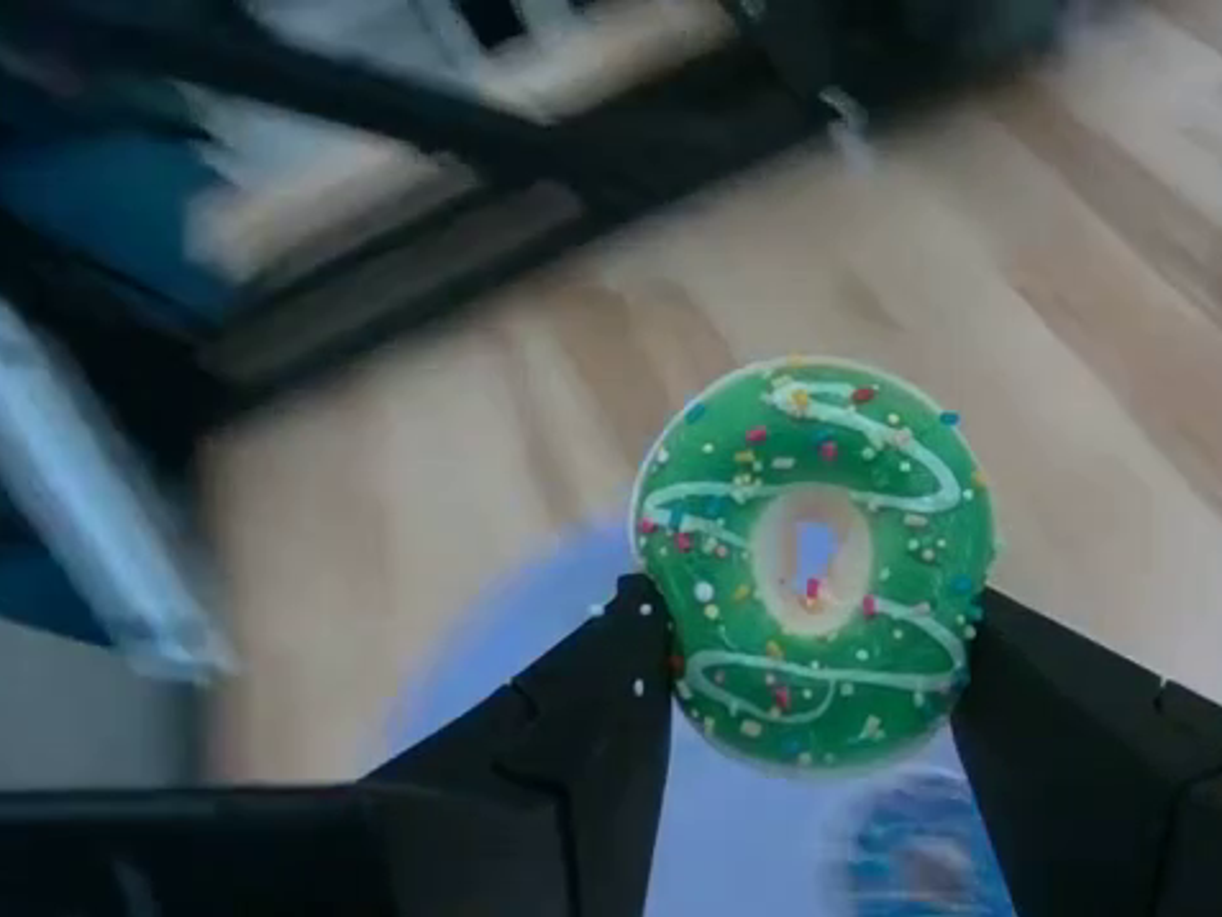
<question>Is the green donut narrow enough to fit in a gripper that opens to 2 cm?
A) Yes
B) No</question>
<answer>B) No</answer>
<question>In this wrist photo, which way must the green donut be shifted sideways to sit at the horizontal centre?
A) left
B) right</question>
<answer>A) left</answer>
